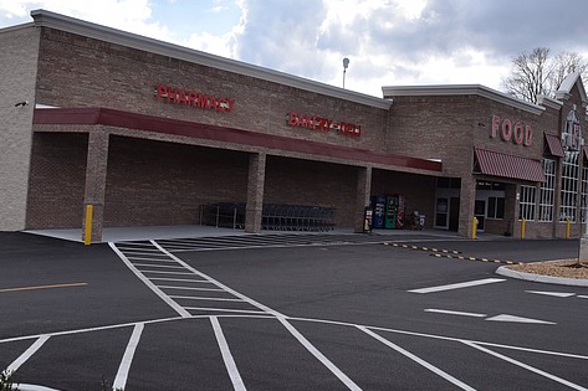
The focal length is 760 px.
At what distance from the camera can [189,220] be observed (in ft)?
100

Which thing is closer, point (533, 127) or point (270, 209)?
point (270, 209)

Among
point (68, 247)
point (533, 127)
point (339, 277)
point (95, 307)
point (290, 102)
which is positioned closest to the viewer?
point (95, 307)

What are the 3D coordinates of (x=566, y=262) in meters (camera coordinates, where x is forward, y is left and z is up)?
(21.93, -8.01, -1.97)

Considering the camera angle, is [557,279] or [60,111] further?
[60,111]

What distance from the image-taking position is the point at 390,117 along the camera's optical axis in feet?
134

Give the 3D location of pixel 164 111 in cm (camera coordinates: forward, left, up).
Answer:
(2869, 485, 319)

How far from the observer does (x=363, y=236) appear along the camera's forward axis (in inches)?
1273

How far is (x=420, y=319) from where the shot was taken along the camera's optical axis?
11899 millimetres

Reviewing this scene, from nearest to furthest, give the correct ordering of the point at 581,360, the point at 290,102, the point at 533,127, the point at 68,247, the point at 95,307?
the point at 581,360 < the point at 95,307 < the point at 68,247 < the point at 290,102 < the point at 533,127

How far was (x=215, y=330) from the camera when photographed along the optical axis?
10147 millimetres

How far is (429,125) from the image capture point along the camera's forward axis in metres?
39.6

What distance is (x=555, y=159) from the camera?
46754mm

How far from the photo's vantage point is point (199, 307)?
1232 centimetres

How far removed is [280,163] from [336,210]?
470 cm

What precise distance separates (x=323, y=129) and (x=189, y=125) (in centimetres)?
1171

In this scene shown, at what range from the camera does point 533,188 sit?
44406 mm

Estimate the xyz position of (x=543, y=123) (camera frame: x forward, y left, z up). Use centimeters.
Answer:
(4547, -1525, 440)

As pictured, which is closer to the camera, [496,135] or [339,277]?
[339,277]

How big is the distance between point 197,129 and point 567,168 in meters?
30.4

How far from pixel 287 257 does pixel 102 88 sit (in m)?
9.75

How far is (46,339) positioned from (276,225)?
22.3m

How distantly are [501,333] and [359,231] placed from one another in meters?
23.5
